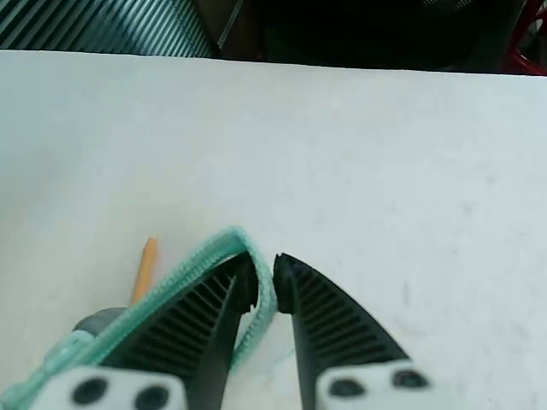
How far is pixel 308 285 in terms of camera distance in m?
0.11

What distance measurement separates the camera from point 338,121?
338mm

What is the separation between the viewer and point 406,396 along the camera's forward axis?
72 millimetres

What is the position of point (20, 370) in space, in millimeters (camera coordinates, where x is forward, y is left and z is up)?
(304, 195, -135)

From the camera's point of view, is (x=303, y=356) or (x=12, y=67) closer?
(x=303, y=356)

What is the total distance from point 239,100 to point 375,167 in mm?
141

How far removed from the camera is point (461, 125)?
317mm

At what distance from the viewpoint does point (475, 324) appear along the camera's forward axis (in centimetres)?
26.4

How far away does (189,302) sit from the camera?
102mm

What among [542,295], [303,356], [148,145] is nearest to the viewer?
[303,356]

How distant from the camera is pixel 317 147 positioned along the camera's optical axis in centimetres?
33.2

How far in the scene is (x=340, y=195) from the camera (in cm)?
31.3

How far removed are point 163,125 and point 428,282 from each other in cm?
26.5

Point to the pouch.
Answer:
(201, 260)

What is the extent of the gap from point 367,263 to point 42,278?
0.27 m

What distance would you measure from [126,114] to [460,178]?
0.30 m

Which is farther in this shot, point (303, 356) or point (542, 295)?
point (542, 295)

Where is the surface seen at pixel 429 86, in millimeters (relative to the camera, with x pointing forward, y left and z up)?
(336, -139, 97)
